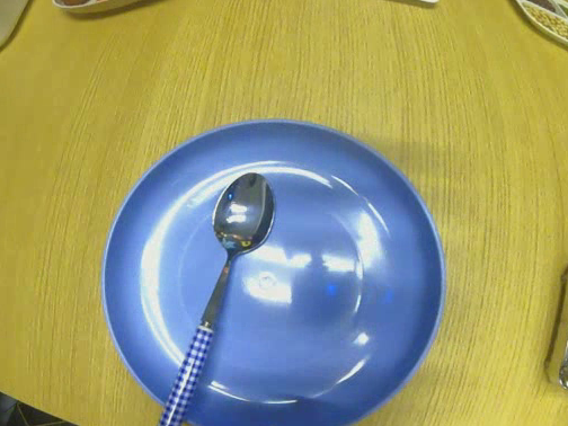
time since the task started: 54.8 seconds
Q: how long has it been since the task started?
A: 54.8 seconds
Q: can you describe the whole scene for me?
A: a round blue plate sits on a yellowish wood-grain table, with a metal spoon with a checked handle resting on it. parts of a few white dishes show along the top edge, and a bit of some other object pokes in at the right.
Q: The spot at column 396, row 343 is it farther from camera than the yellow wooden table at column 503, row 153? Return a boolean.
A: False
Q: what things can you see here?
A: a plate, a spoon, a table and some partly visible dishes
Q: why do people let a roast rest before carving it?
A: resting helps the meat hold on to its juices when it's cut.
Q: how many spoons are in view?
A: there is one spoon.
